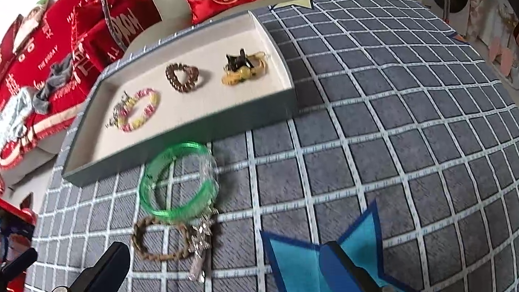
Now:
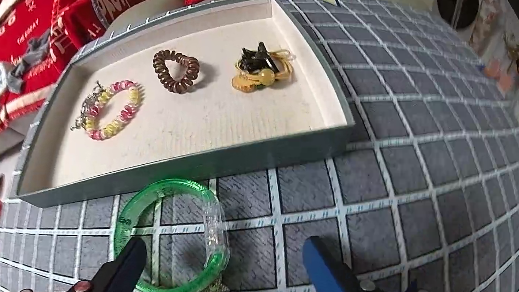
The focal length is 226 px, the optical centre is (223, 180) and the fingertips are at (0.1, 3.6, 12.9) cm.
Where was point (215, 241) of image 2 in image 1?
[206, 174]
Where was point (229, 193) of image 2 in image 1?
[220, 150]
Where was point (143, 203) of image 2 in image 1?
[161, 164]
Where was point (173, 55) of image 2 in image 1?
[180, 67]
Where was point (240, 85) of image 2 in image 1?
[227, 81]
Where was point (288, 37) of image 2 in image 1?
[265, 42]
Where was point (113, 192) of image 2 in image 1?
[140, 161]
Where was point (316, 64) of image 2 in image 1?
[278, 56]
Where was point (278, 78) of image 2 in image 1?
[254, 72]
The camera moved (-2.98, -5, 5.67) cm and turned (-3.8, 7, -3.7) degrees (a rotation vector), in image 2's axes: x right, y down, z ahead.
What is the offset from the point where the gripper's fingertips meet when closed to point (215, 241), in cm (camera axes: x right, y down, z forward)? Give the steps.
Match in image 1: (206, 174)
Lens distortion: small
Without the rotation = (206, 174) rotated by (3.8, -7, 3.7) degrees = (179, 157)
Shift in y = 157 - 241 = -84 px
Pixels from centre = 157 - 180 = -23 px
Depth = (focal length * move down - pixels from centre * move ahead) / shift = (226 * (-5) - (-23) * 5.67) / (-84) = (-1130 - (-130.41)) / (-84) = -999.59 / (-84) = 11.9 cm
Right of the camera = (x - centre x) * depth / focal length = (215 - 223) * 11.9 / 226 = -0.4 cm
Down from the camera = (y - centre y) * depth / focal length = (241 - 180) * 11.9 / 226 = 3.2 cm
Offset = (right, down, depth) - fingertips = (-0.4, 3.2, 11.9) - (0.1, 3.6, 12.9) = (-0.5, -0.4, -1.0) cm
If I closed now, would that point be between the fingertips? yes
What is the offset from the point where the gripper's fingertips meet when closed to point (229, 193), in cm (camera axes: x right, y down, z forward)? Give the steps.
Match in image 1: (220, 150)
Lens distortion: small
Without the rotation = (220, 150) rotated by (3.8, -7, 3.7) degrees = (195, 133)
Shift in y = 133 - 193 = -60 px
Pixels from centre = 133 - 180 = -47 px
Depth = (focal length * move down - pixels from centre * move ahead) / shift = (226 * (-5) - (-47) * 5.67) / (-60) = (-1130 - (-266.49)) / (-60) = -863.51 / (-60) = 14.4 cm
Right of the camera = (x - centre x) * depth / focal length = (229 - 223) * 14.4 / 226 = 0.4 cm
Down from the camera = (y - centre y) * depth / focal length = (193 - 180) * 14.4 / 226 = 0.8 cm
Offset = (right, down, depth) - fingertips = (0.4, 0.8, 14.4) - (0.1, 3.6, 12.9) = (0.3, -2.8, 1.5) cm
If I closed now, would that point be between the fingertips? no
